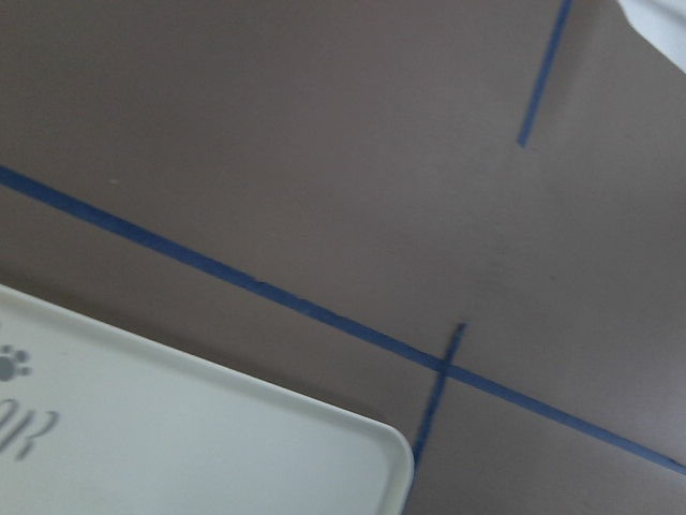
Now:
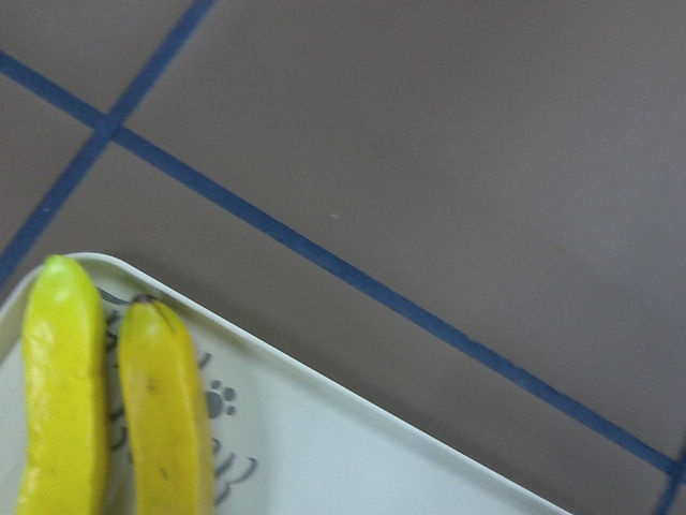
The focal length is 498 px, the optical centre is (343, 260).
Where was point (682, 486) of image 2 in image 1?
[448, 379]
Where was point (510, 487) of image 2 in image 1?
[301, 399]
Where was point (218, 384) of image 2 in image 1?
[8, 348]
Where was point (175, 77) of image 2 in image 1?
out of view
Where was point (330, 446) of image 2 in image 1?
[131, 390]
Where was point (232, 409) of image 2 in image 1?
[26, 369]
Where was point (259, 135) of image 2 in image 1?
[26, 110]
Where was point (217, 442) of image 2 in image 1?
[13, 402]
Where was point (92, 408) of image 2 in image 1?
out of view
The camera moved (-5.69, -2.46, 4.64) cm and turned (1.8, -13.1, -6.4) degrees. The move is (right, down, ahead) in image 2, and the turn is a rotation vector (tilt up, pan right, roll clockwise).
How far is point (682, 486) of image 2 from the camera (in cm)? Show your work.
Match in image 1: (448, 379)
Lens distortion: small
Without the rotation = (448, 379) rotated by (-1.8, 13.1, 6.4) degrees = (560, 424)
Disparity in x = 560 − 682 = -122 px
Pixels from centre = 560 − 343 = 217 px
Depth = (focal length × move right − pixels from centre × move ahead) / disparity = (498 × (-5.69) − 217 × 4.64) / (-122) = (-2833.62 − 1006.88) / (-122) = -3840.5 / (-122) = 31.5 cm
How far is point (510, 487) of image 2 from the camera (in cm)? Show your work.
Match in image 1: (301, 399)
Lens distortion: small
Without the rotation = (301, 399) rotated by (-1.8, 13.1, 6.4) degrees = (399, 417)
Disparity in x = 399 − 510 = -111 px
Pixels from centre = 399 − 343 = 56 px
Depth = (focal length × move right − pixels from centre × move ahead) / disparity = (498 × (-5.69) − 56 × 4.64) / (-111) = (-2833.62 − 259.84) / (-111) = -3093.46 / (-111) = 27.9 cm
